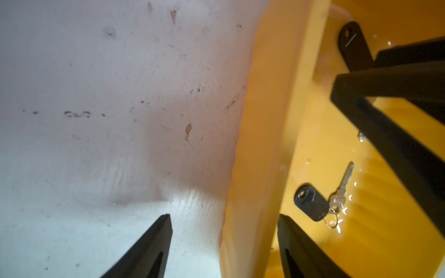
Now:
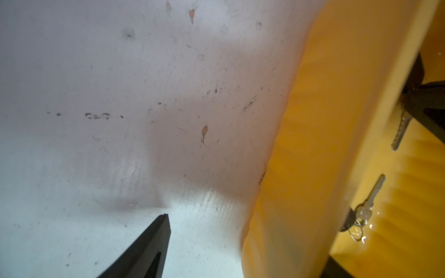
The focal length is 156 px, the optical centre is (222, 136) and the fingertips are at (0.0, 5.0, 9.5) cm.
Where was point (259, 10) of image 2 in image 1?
[239, 13]
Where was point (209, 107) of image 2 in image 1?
[192, 106]
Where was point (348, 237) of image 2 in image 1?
[323, 226]
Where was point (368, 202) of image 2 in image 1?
[340, 189]
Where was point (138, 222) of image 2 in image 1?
[122, 221]
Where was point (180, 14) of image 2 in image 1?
[162, 14]
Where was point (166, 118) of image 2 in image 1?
[149, 116]
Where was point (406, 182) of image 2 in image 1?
[373, 168]
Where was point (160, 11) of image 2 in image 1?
[141, 11]
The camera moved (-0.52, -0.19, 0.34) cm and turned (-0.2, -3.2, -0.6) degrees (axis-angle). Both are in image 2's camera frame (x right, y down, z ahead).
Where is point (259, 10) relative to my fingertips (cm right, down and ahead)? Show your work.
In image 1: (239, 13)
Lens distortion: small
With the camera's turn undone = (239, 13) rotated by (0.2, 3.2, 0.6) degrees = (249, 11)
Disparity in x = 249 - 259 = -10 px
Pixels from centre = 249 - 222 = 27 px
Depth = (focal length * move right - pixels from centre * move ahead) / disparity = (156 * (-0.52) - 27 * 0.34) / (-10) = (-81.12 - 9.18) / (-10) = -90.3 / (-10) = 9.0 cm
Right of the camera ≈ 2.1 cm
Down from the camera ≈ -6.9 cm
Offset = (right, down, depth) - fingertips = (2.1, -6.9, 9.0) - (0.0, 5.0, 9.5) = (2.1, -11.9, -0.5) cm
If I closed now, would that point be between the fingertips? no
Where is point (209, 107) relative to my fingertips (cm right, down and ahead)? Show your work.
In image 1: (192, 106)
Lens distortion: small
With the camera's turn undone = (192, 106) rotated by (0.2, 3.2, 0.6) degrees = (201, 105)
Disparity in x = 201 - 209 = -8 px, too small to triangulate
Depth by eye ≈ 9.7 cm
Right of the camera = (x - centre x) * depth / focal length = (209 - 222) * 9.7 / 156 = -0.8 cm
Down from the camera = (y - centre y) * depth / focal length = (107 - 136) * 9.7 / 156 = -1.8 cm
Offset = (right, down, depth) - fingertips = (-0.8, -1.8, 9.7) - (0.0, 5.0, 9.5) = (-0.8, -6.8, 0.2) cm
If I closed now, would that point be between the fingertips? no
